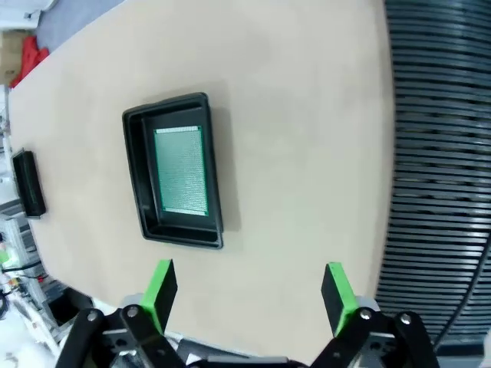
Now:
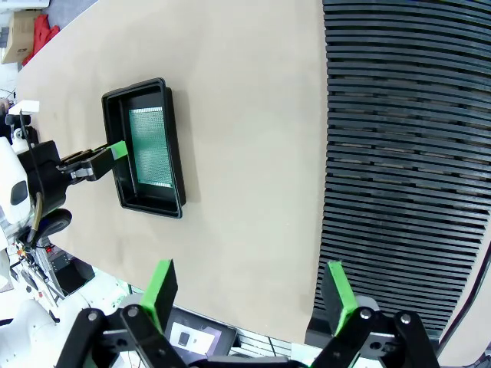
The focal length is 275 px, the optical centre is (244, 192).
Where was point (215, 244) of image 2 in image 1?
[257, 274]
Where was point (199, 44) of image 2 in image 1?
[244, 56]
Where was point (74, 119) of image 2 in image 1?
[82, 140]
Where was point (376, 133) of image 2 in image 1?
[439, 151]
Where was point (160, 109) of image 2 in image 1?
[196, 128]
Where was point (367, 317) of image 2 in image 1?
on the gripper
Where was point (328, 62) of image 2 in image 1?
[394, 80]
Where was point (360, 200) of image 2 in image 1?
[424, 217]
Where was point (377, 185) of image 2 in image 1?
[439, 201]
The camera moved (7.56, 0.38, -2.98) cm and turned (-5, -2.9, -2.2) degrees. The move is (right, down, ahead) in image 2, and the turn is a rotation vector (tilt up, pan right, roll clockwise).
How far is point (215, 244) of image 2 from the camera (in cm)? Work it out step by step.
Same point in image 1: (257, 274)
Lens distortion: small
Without the rotation = (257, 274) rotated by (5, 2.9, 2.2) degrees = (268, 249)
Shift in x = 268 - 215 = 53 px
Pixels from centre = 268 - 244 = 24 px
Depth = (focal length * move right - pixels from centre * move ahead) / shift = (275 * 7.56 - 24 * (-2.98)) / 53 = (2079 - (-71.52)) / 53 = 2150.52 / 53 = 40.6 cm
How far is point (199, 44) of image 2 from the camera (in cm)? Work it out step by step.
Same point in image 1: (244, 56)
Lens distortion: too large to triangulate
Depth by eye: about 30.3 cm
